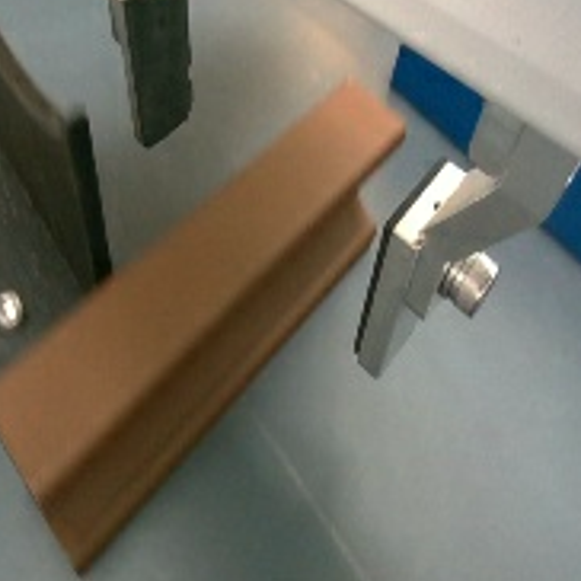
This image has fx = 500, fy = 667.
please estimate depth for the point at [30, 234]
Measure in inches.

7.4 in.

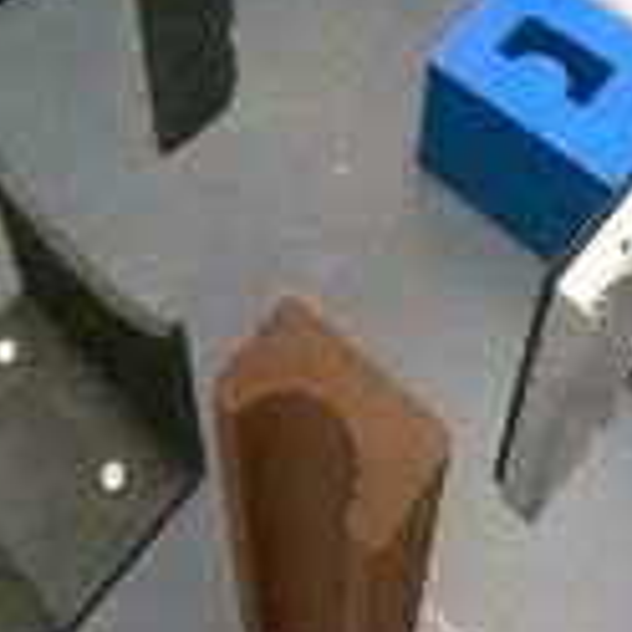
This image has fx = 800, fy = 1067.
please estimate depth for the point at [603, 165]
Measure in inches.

14.1 in.

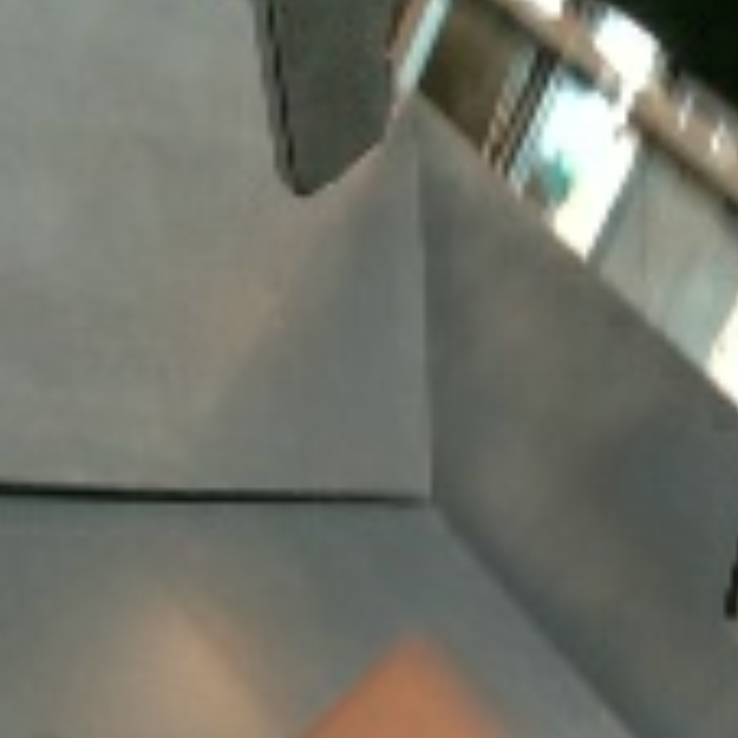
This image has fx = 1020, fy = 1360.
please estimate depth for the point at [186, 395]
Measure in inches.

19.1 in.

